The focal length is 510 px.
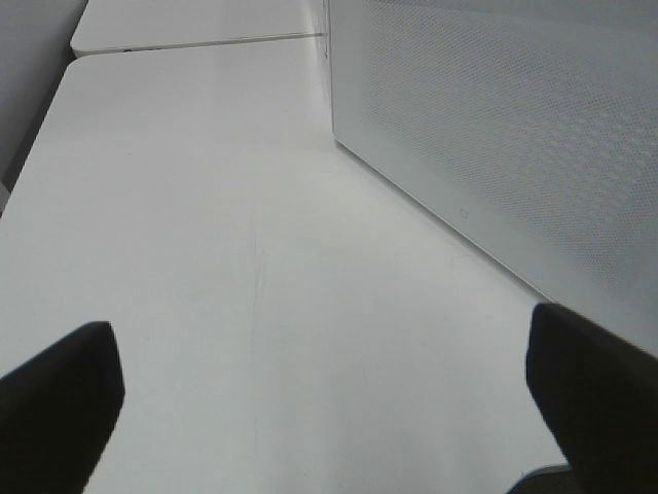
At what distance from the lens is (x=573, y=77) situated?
0.286 meters

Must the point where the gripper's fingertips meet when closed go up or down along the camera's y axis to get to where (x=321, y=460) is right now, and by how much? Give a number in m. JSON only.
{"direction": "down", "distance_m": 0.127}

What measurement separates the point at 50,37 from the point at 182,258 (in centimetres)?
45.9

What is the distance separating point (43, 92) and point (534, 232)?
2.118ft

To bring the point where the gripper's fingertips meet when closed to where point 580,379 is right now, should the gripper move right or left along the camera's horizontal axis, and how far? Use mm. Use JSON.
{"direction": "right", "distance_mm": 50}

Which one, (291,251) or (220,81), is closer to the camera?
(291,251)

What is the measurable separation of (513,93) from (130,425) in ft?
1.142

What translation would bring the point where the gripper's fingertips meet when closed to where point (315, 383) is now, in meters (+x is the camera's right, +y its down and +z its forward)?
(-0.009, 0.087, 0.258)

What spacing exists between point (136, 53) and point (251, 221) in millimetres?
367

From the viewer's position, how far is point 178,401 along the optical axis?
37.7 centimetres

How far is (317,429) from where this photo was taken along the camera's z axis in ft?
1.172

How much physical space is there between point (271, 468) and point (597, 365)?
0.296 m

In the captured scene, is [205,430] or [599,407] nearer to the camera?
[599,407]

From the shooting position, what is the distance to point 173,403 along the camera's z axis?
1.234 feet

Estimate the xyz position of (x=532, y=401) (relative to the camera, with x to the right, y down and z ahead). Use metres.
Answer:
(0.144, 0.125, 0.361)

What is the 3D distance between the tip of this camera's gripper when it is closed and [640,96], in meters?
0.233

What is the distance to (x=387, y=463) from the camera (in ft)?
1.116

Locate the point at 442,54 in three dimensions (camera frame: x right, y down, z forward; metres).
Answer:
(0.080, -0.119, 0.355)

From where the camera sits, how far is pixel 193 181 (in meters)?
0.528

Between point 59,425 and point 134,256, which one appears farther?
point 134,256

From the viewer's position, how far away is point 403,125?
432 mm

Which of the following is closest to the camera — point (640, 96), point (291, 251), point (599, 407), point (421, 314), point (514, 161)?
point (599, 407)

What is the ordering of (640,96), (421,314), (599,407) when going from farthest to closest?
(421,314) → (640,96) → (599,407)

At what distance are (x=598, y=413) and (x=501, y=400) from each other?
0.956 feet

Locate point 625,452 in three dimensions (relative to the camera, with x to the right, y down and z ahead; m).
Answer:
(0.051, 0.039, 0.088)

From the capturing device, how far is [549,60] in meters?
0.293

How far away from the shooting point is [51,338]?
41.8cm
